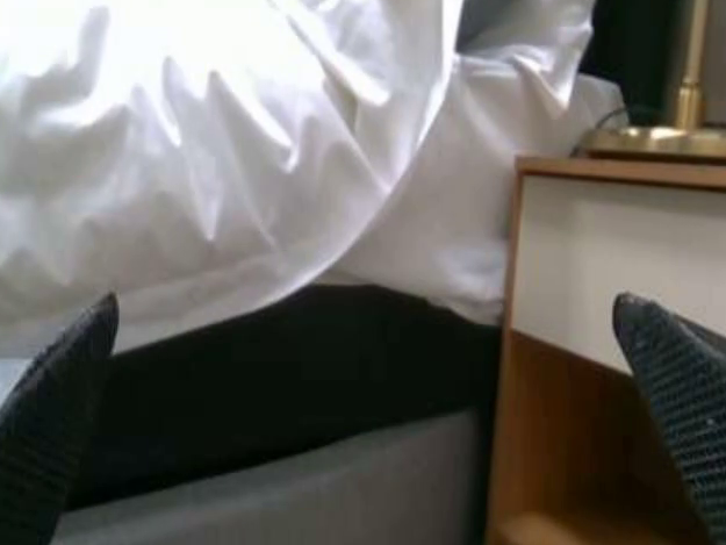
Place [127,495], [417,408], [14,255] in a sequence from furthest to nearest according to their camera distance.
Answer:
[417,408], [127,495], [14,255]

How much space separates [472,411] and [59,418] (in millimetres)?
719

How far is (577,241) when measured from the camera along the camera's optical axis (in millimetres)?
651

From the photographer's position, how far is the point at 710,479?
0.096 m

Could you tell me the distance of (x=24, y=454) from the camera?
0.266 feet

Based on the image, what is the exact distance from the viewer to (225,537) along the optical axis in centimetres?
49.9

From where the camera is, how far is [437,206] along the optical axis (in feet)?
2.155

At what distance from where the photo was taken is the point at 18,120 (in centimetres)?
35.2

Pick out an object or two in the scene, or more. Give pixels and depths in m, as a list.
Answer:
- dimpled rubber texture [26, 483]: 0.082 m

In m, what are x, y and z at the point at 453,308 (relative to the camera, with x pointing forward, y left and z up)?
(0.697, -0.108, -0.034)

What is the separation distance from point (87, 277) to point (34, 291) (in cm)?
3.5

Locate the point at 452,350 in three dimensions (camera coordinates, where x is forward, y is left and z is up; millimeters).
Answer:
(725, -112, -75)

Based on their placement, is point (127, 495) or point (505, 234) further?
point (505, 234)

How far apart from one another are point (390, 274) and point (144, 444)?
0.949 ft

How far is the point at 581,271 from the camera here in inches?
25.57

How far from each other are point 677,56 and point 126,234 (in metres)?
0.798

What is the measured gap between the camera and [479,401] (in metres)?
0.779

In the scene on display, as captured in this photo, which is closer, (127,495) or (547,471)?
(127,495)
